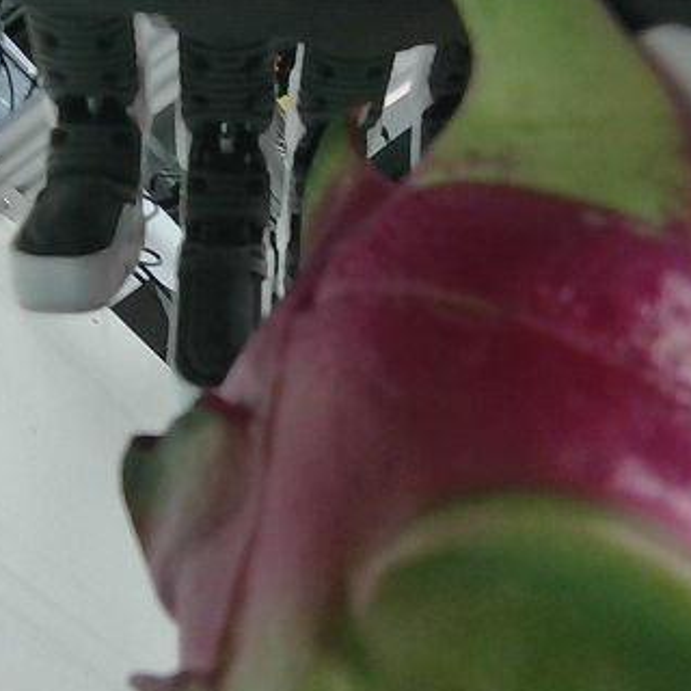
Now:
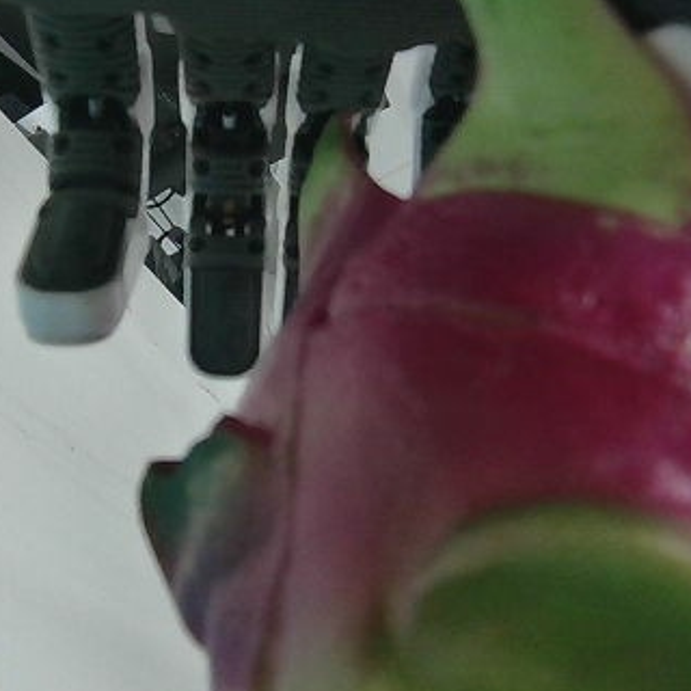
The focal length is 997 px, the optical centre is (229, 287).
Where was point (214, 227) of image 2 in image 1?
moved
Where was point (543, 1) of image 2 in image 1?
moved
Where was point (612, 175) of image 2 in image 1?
moved
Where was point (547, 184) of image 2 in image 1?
moved
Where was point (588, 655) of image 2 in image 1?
on the gripper
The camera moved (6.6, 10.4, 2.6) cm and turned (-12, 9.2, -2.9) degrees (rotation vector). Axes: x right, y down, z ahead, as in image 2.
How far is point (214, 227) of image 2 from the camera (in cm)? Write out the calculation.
Same point in image 1: it moved, so can't triangulate
Depth ≈ 20.0 cm
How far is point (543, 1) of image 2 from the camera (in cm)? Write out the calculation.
Same point in image 1: it moved, so can't triangulate
Depth ≈ 7.5 cm
